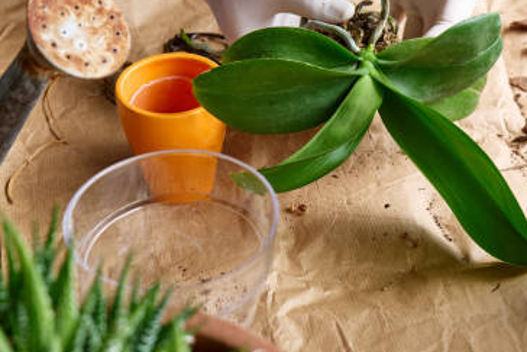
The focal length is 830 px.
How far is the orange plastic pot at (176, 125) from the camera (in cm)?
82.0
